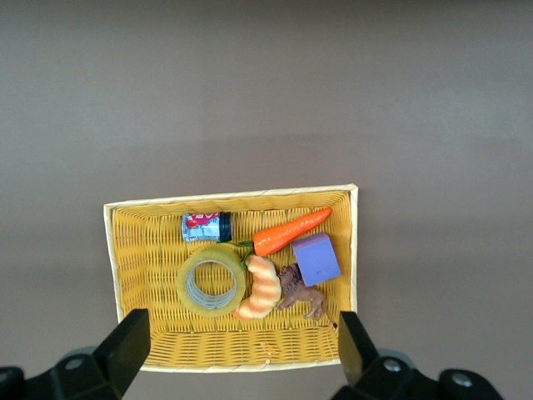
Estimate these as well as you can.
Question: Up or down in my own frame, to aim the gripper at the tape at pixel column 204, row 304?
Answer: Go down.

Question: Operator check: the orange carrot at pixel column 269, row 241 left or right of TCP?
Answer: Right, as far as I can tell.

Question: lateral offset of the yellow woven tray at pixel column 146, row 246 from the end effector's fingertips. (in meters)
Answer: Should be 0.198 meters left.

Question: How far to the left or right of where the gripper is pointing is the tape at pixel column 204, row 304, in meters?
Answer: Should be 0.092 meters left.

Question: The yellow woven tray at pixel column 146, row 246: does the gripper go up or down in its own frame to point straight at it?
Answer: Go down.

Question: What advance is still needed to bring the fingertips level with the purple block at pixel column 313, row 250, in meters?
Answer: 0.334 meters or so.

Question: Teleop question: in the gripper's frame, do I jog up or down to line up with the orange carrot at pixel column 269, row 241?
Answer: It's down.

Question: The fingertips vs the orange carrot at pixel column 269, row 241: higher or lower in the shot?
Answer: The fingertips are lower in the shot.

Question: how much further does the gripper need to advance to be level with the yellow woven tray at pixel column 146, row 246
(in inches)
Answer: Approximately 15.5 inches.

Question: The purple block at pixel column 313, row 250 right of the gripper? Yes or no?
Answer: Yes.

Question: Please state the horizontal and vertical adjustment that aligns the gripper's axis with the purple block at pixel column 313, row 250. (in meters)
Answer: You'd move 0.084 meters right and 0.056 meters down.

